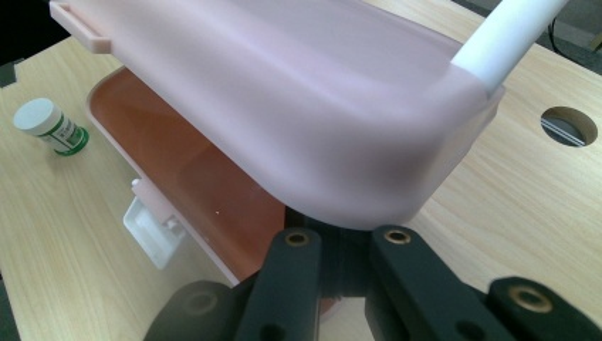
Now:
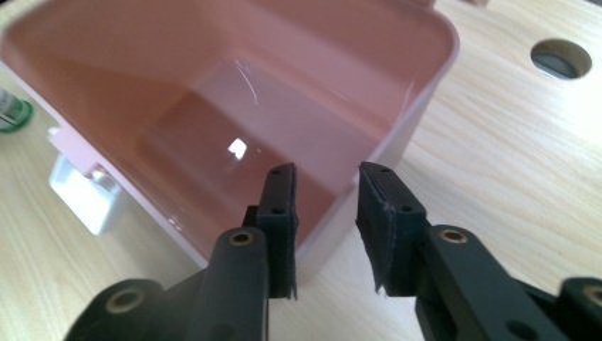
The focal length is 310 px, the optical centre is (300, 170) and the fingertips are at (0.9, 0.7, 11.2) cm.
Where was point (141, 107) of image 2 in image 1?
[185, 145]
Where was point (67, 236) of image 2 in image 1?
[112, 255]
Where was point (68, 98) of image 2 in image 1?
[132, 140]
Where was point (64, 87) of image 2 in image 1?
[130, 131]
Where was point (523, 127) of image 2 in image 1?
[530, 188]
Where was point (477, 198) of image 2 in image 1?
[485, 252]
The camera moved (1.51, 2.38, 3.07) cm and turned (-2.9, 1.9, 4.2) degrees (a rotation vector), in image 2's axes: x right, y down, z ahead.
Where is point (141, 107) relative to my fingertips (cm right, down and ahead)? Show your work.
In image 1: (185, 145)
Lens distortion: small
Corrected for the turn = (185, 145) rotated by (2.9, -1.9, -4.2) degrees = (170, 138)
Disparity in y = 138 - 107 = 31 px
Pixels from centre = 138 - 170 = -32 px
Depth = (focal length · move down - pixels from centre · move ahead) / disparity = (310 · 2.38 - (-32) · 3.07) / 31 = (737.8 - (-98.24)) / 31 = 836.04 / 31 = 27.0 cm
Right of the camera ≈ -14.0 cm
Down from the camera ≈ -5.5 cm
From the fingertips = (right, down, depth) - fingertips = (-14.0, -5.5, 27.0) - (0.9, 0.7, 11.2) = (-14.9, -6.2, 15.8) cm
Between the fingers? no
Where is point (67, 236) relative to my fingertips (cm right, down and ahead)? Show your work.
In image 1: (112, 255)
Lens distortion: small
Corrected for the turn = (112, 255) rotated by (2.9, -1.9, -4.2) degrees = (107, 254)
Disparity in x = 107 - 67 = 40 px
Pixels from centre = 107 - 300 = -193 px
Depth = (focal length · move right - pixels from centre · move ahead) / disparity = (310 · 1.51 - (-193) · 3.07) / 40 = (468.1 - (-592.51)) / 40 = 1060.61 / 40 = 26.5 cm
Right of the camera ≈ -20.2 cm
Down from the camera ≈ 5.8 cm
From the fingertips = (right, down, depth) - fingertips = (-20.2, 5.8, 26.5) - (0.9, 0.7, 11.2) = (-21.1, 5.1, 15.3) cm
Between the fingers? no
